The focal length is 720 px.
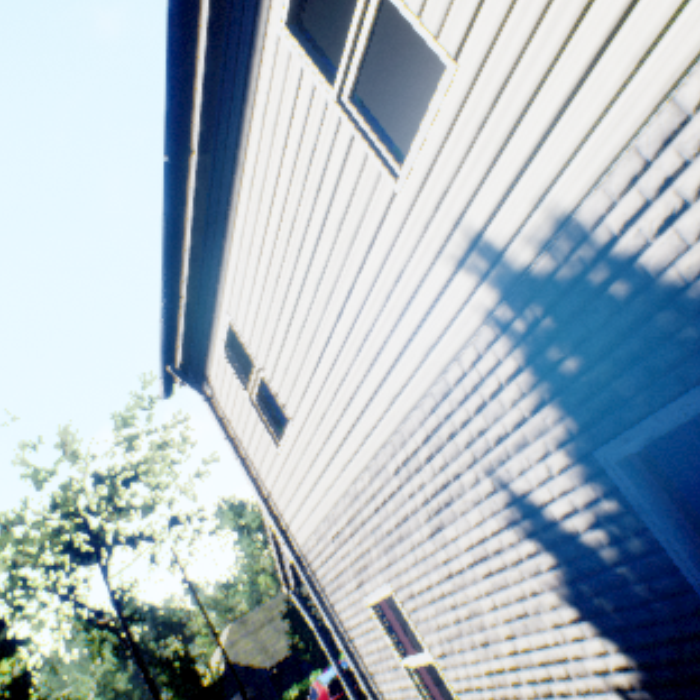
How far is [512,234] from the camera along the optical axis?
12.5ft

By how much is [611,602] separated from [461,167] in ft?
8.91

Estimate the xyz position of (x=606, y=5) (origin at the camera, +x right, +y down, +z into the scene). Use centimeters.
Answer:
(102, -137, 283)

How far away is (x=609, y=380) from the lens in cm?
368

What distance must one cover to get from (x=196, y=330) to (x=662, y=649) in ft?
23.5

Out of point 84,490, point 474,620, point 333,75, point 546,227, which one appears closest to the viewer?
point 546,227

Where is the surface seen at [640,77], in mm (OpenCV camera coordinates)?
(1147, -1086, 2839)

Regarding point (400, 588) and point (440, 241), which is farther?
point (400, 588)

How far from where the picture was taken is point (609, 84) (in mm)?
2966

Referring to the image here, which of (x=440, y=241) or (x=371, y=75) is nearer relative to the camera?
(x=440, y=241)

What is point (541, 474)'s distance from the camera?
4.48m

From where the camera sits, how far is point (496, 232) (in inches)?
154

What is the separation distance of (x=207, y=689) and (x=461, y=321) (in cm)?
3897

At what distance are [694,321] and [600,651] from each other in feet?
8.54

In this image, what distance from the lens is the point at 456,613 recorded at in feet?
20.8

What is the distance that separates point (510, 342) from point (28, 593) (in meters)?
44.5

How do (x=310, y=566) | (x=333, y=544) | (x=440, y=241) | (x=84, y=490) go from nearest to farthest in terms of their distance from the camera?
(x=440, y=241) → (x=333, y=544) → (x=310, y=566) → (x=84, y=490)

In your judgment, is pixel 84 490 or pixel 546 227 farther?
pixel 84 490

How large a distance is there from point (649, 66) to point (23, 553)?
1796 inches

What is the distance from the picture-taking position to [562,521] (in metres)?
4.50

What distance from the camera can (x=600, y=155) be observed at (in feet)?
10.3

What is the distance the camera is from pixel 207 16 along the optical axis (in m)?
5.40

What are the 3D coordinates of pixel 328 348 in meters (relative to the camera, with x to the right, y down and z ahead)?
(-0.20, -0.03, 6.39)
